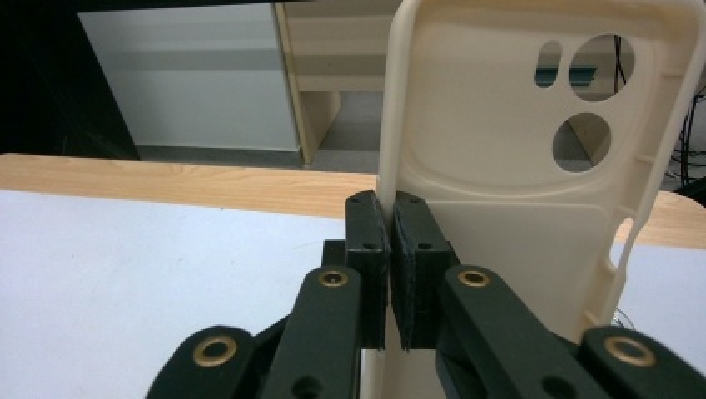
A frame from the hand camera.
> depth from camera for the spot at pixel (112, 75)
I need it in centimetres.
Estimated at 143.7 cm.
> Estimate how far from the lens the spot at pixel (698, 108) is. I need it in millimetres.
1062 mm from the camera.
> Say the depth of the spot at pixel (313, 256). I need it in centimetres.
Around 25.8 cm.
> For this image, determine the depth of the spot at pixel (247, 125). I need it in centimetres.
146.4 cm or so.
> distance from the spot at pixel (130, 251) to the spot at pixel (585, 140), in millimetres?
Just about 1689 mm.
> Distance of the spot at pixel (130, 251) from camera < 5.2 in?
no
